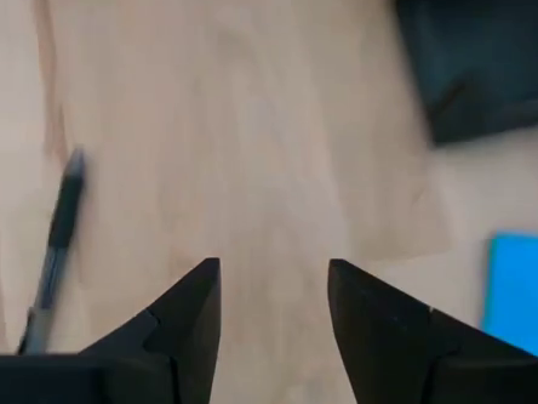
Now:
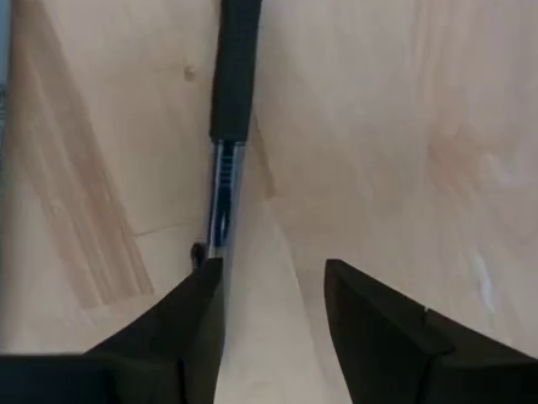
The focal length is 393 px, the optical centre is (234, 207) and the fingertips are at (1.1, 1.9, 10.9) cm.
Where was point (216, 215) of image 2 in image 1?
[46, 287]
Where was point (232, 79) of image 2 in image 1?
[64, 217]
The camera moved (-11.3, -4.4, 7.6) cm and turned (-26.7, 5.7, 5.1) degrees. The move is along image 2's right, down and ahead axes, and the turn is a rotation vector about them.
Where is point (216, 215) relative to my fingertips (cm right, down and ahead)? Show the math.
Same point in image 1: (46, 287)
Lens distortion: small
Corrected for the turn = (46, 287) rotated by (26.7, -5.7, -5.1) degrees = (-6, 119)
Disparity in x = -6 - 216 = -222 px
Pixels from centre = -6 - 234 = -240 px
Depth = (focal length · move right - pixels from centre · move ahead) / disparity = (393 · (-11.3) - (-240) · 7.6) / (-222) = (-4440.9 - (-1824)) / (-222) = -2616.9 / (-222) = 11.8 cm
Right of the camera = (x - centre x) · depth / focal length = (216 - 234) · 11.8 / 393 = -0.5 cm
Down from the camera = (y - centre y) · depth / focal length = (215 - 207) · 11.8 / 393 = 0.2 cm
Offset = (right, down, depth) - fingertips = (-0.5, 0.2, 11.8) - (1.1, 1.9, 10.9) = (-1.6, -1.7, 0.9) cm
Would the fingertips close on that exact spot? maybe
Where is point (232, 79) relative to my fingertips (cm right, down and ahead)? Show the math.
Same point in image 1: (64, 217)
Lens distortion: small
Corrected for the turn = (64, 217) rotated by (26.7, -5.7, -5.1) degrees = (-12, 38)
Disparity in x = -12 - 232 = -244 px
Pixels from centre = -12 - 234 = -246 px
Depth = (focal length · move right - pixels from centre · move ahead) / disparity = (393 · (-11.3) - (-246) · 7.6) / (-244) = (-4440.9 - (-1869.6)) / (-244) = -2571.3 / (-244) = 10.5 cm
Right of the camera = (x - centre x) · depth / focal length = (232 - 234) · 10.5 / 393 = -0.1 cm
Down from the camera = (y - centre y) · depth / focal length = (79 - 207) · 10.5 / 393 = -3.4 cm
Offset = (right, down, depth) - fingertips = (-0.1, -3.4, 10.5) - (1.1, 1.9, 10.9) = (-1.2, -5.3, -0.4) cm
Would the fingertips close on that exact spot? no
